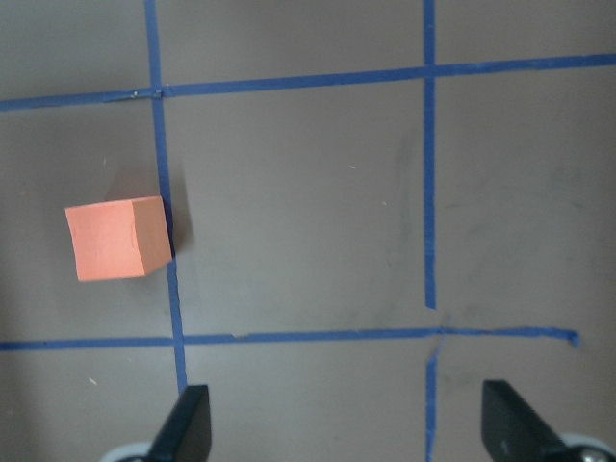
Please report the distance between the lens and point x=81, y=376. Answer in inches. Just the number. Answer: 17.8
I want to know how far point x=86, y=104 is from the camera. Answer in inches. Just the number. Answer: 16.2
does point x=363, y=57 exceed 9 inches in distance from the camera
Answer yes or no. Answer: yes
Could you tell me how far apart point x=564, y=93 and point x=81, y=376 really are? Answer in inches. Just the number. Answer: 20.8
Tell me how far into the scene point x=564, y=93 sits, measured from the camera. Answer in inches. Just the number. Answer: 15.1
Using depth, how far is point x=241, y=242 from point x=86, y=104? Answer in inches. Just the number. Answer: 7.5
